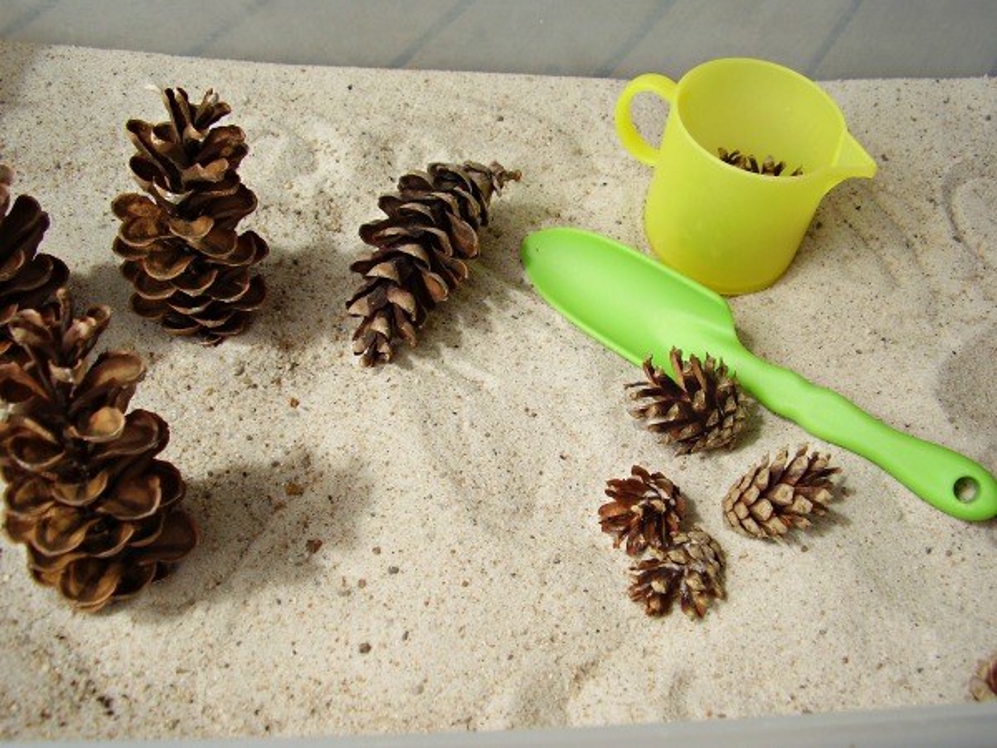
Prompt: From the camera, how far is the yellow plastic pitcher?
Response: 0.548 m

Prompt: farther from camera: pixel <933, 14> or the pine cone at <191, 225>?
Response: pixel <933, 14>

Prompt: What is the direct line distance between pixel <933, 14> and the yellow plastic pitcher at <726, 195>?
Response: 0.174 m

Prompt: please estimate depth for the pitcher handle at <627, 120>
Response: 0.589 m

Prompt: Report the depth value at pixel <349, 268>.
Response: 0.576 m

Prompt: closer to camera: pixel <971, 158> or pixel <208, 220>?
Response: pixel <208, 220>

